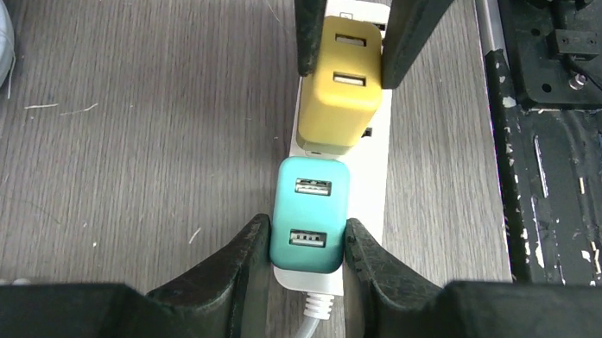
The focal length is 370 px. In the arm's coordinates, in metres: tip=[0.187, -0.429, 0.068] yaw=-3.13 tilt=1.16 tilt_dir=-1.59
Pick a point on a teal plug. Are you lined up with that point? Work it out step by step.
Teal plug: pixel (310, 213)
Where the gripper would land if lowered vertically: (303, 224)
Gap right in the image ≈ 0.001 m
Gap up in the image ≈ 0.000 m
Image right, in the arm's axes = (cos(yaw), sin(yaw)) = (cos(-3.13), sin(-3.13)) = (-1.000, -0.012)
Image up, in the arm's axes = (-sin(yaw), cos(yaw)) = (0.012, -1.000)
Move = gap right · image right + gap up · image up = 0.001 · (-1.000, -0.012) + 0.000 · (0.012, -1.000) = (-0.001, 0.000) m
Goal = tip + move = (0.187, -0.429) + (-0.001, 0.000) = (0.186, -0.429) m
Distance to move = √((-0.001)² + 0.000²) = 0.001 m
Lined up (within 0.02 m)? 0.001 < 0.02, so yes
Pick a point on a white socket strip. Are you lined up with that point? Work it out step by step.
White socket strip: pixel (369, 186)
Where the gripper would land if lowered vertically: (303, 224)
Gap right in the image ≈ 0.034 m
Gap up in the image ≈ 0.024 m
Image right, in the arm's axes = (cos(yaw), sin(yaw)) = (cos(-3.13), sin(-3.13)) = (-1.000, -0.012)
Image up, in the arm's axes = (-sin(yaw), cos(yaw)) = (0.012, -1.000)
Move = gap right · image right + gap up · image up = 0.034 · (-1.000, -0.012) + 0.024 · (0.012, -1.000) = (-0.034, -0.024) m
Goal = tip + move = (0.187, -0.429) + (-0.034, -0.024) = (0.153, -0.453) m
Distance to move = √((-0.034)² + (-0.024)²) = 0.042 m
Lined up (within 0.02 m)? 0.042 ≥ 0.02, so no
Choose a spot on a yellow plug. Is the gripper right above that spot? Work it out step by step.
Yellow plug: pixel (339, 91)
Where the gripper would land if lowered vertically: (303, 224)
Gap right in the image ≈ 0.011 m
Gap up in the image ≈ 0.042 m
Image right, in the arm's axes = (cos(yaw), sin(yaw)) = (cos(-3.13), sin(-3.13)) = (-1.000, -0.012)
Image up, in the arm's axes = (-sin(yaw), cos(yaw)) = (0.012, -1.000)
Move = gap right · image right + gap up · image up = 0.011 · (-1.000, -0.012) + 0.042 · (0.012, -1.000) = (-0.010, -0.042) m
Goal = tip + move = (0.187, -0.429) + (-0.010, -0.042) = (0.177, -0.471) m
Distance to move = √((-0.010)² + (-0.042)²) = 0.043 m
Lined up (within 0.02 m)? 0.043 ≥ 0.02, so no
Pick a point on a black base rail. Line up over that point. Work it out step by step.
Black base rail: pixel (565, 143)
Where the gripper would land if lowered vertically: (303, 224)
Gap right in the image ≈ 0.169 m
Gap up in the image ≈ 0.062 m
Image right, in the arm's axes = (cos(yaw), sin(yaw)) = (cos(-3.13), sin(-3.13)) = (-1.000, -0.012)
Image up, in the arm's axes = (-sin(yaw), cos(yaw)) = (0.012, -1.000)
Move = gap right · image right + gap up · image up = 0.169 · (-1.000, -0.012) + 0.062 · (0.012, -1.000) = (-0.168, -0.064) m
Goal = tip + move = (0.187, -0.429) + (-0.168, -0.064) = (0.019, -0.493) m
Distance to move = √((-0.168)² + (-0.064)²) = 0.180 m
Already lined up (within 0.02 m)? 0.180 ≥ 0.02, so no
